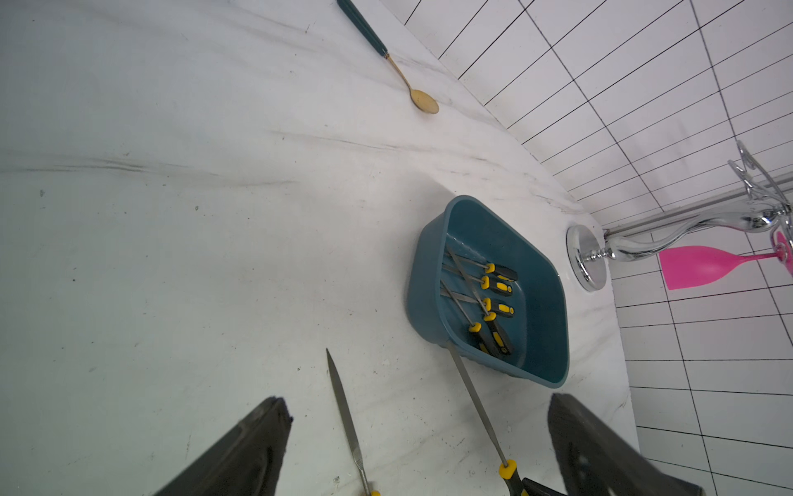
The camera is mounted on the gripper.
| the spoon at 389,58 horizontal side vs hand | left |
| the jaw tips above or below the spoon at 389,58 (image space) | below |
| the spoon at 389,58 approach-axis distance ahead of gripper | 16 inches |
